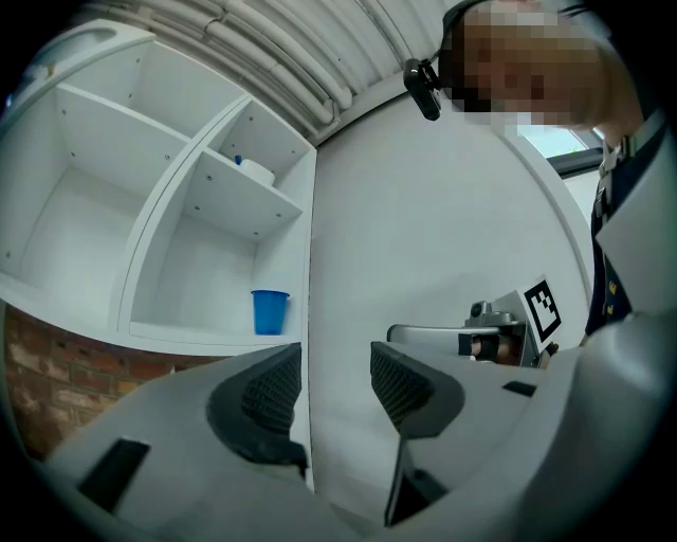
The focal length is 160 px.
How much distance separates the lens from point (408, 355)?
0.069 metres

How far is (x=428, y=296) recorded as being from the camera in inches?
18.66

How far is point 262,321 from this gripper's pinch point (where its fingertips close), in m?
0.230

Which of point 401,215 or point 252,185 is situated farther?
point 401,215

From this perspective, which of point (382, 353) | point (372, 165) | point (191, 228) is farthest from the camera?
point (372, 165)

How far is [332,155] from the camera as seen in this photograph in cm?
104.7

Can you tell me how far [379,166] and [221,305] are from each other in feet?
3.013

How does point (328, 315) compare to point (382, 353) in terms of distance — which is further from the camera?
point (328, 315)

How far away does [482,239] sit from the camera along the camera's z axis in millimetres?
405

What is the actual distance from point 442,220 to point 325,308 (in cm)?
60.1

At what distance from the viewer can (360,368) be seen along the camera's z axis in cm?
54.3

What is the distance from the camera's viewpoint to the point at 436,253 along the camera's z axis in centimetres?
49.2

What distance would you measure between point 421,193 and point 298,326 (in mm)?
655

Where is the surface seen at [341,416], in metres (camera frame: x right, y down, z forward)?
(0.011, 0.614, 0.521)

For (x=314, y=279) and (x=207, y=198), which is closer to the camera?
(x=207, y=198)

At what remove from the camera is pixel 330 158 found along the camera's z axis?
41.39 inches

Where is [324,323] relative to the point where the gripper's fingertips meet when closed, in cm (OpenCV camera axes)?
(-7.3, 19.4, 58.7)

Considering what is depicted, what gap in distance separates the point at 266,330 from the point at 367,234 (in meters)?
0.554

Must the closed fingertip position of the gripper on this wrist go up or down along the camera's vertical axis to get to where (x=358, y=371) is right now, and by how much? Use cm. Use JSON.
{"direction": "down", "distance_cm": 33.7}

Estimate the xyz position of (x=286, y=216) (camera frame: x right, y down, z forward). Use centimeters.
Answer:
(-14.0, -14.0, 40.4)

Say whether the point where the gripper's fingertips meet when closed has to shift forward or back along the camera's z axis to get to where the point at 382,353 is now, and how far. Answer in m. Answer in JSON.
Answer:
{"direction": "back", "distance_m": 0.029}

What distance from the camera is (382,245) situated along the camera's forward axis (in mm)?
625

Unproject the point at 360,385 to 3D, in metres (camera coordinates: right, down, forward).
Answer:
(0.082, 0.445, 0.523)

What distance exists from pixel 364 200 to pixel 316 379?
0.878 metres

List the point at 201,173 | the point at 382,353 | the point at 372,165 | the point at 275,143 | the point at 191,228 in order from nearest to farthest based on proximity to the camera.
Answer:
the point at 382,353 < the point at 201,173 < the point at 191,228 < the point at 275,143 < the point at 372,165

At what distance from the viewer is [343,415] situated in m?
0.518

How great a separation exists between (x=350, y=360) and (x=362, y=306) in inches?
8.69
